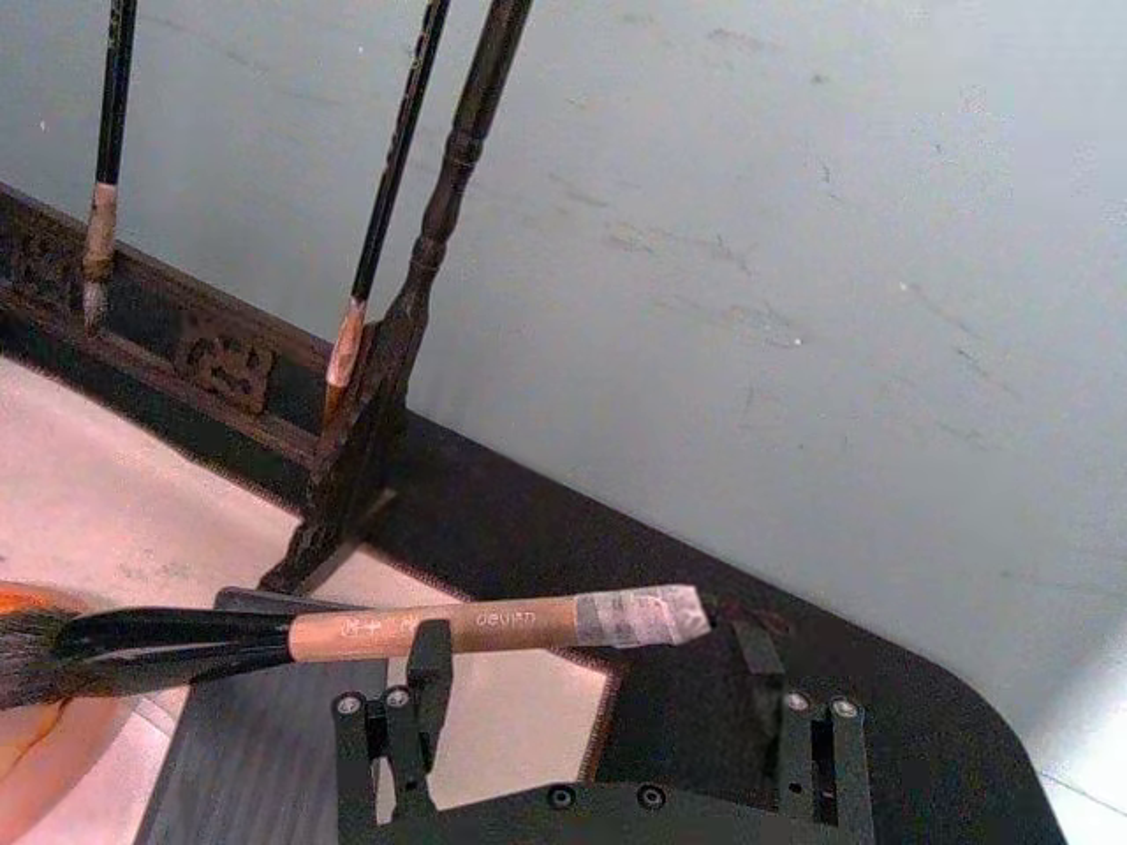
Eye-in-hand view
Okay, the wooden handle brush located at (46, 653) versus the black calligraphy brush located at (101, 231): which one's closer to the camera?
Between the wooden handle brush located at (46, 653) and the black calligraphy brush located at (101, 231), the lens is nearest to the wooden handle brush.
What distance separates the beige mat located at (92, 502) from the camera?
Along the camera's viewing axis, the beige mat located at (92, 502) is 12.4 inches out.
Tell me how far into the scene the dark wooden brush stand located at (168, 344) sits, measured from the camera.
In this image, the depth of the dark wooden brush stand located at (168, 344) is roughly 12.7 inches.
